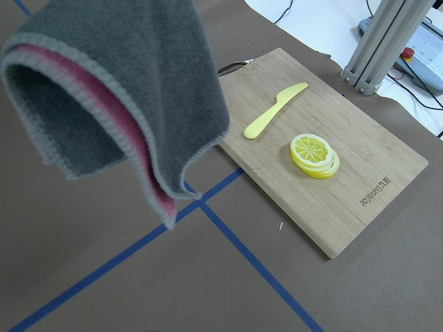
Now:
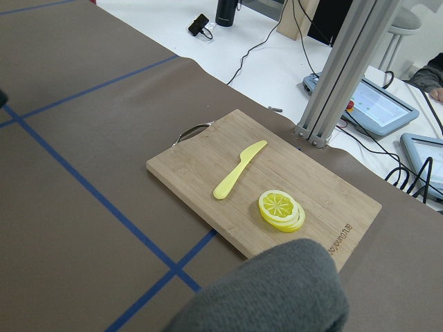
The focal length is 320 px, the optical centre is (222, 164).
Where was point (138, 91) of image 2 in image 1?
hidden
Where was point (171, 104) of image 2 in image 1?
[209, 38]
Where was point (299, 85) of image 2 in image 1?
[354, 29]
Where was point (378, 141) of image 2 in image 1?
[437, 97]
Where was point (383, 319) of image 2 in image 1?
[409, 276]
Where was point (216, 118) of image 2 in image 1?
[255, 56]
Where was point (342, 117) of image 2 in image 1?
[398, 66]
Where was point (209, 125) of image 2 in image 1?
[247, 63]
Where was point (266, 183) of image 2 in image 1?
[301, 127]
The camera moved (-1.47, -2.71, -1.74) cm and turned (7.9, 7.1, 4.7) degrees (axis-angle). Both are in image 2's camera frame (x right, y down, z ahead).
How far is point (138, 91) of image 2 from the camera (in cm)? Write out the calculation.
In image 1: hidden, so can't triangulate
Estimated depth ≈ 68.2 cm
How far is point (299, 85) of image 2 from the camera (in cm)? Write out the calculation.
In image 1: (354, 29)
Lens distortion: small
Corrected for the turn = (354, 29) rotated by (-7.9, -7.1, -4.7) degrees = (296, 75)
Parallax in y = 75 − 85 = -10 px
Pixels from centre = 75 − 164 = -89 px
Depth = (focal length × move down − pixels from centre × move ahead) / parallax = (320 × (-2.71) − (-89) × (-1.74)) / (-10) = (-867.2 − 154.86) / (-10) = -1022.06 / (-10) = 102.2 cm
